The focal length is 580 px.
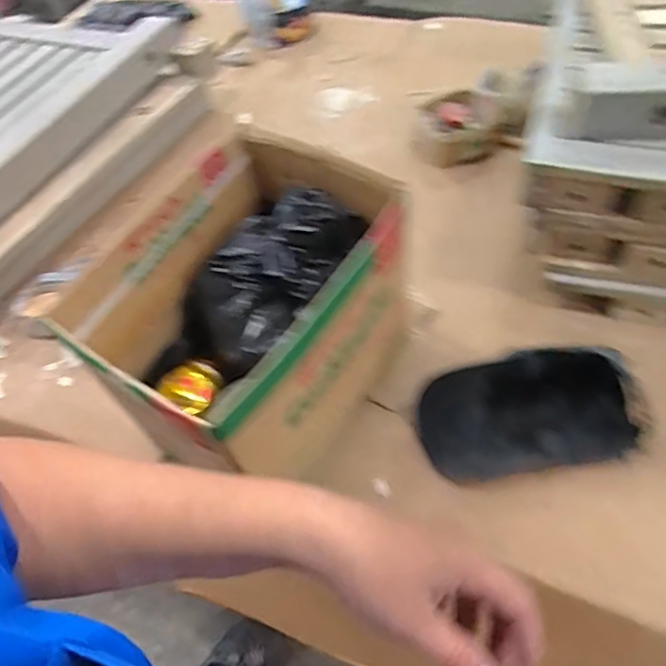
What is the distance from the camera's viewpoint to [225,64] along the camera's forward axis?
1.41 m

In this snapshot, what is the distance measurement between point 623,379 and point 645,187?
0.23m

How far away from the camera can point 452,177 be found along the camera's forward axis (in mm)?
1099

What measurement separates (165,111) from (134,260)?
0.65 meters

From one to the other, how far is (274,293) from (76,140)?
0.65 m

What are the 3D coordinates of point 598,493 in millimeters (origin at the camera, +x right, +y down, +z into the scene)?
(308, 187, 669)

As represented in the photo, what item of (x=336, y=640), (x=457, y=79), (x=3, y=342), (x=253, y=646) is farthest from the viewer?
(x=457, y=79)

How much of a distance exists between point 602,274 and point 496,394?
241 mm

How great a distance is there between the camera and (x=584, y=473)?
2.266 feet

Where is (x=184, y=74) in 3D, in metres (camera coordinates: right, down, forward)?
(-0.314, -0.548, 1.222)

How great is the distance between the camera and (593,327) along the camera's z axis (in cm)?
84.1

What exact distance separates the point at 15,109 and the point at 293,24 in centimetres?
68.1

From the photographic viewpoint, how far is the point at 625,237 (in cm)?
75.3

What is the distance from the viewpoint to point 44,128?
1045 mm

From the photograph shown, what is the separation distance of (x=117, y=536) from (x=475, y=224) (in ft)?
2.73

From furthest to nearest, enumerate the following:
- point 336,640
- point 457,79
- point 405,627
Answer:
point 457,79, point 336,640, point 405,627

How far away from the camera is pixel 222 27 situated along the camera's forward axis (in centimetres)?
150.6

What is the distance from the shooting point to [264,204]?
739 mm

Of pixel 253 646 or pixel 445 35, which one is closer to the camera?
pixel 253 646

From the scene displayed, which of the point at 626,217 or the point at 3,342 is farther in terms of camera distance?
the point at 3,342

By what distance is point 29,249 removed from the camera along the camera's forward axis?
1001 mm

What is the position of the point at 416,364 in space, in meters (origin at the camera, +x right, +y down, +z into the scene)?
(0.119, 0.045, 0.824)

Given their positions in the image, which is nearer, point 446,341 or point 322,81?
point 446,341
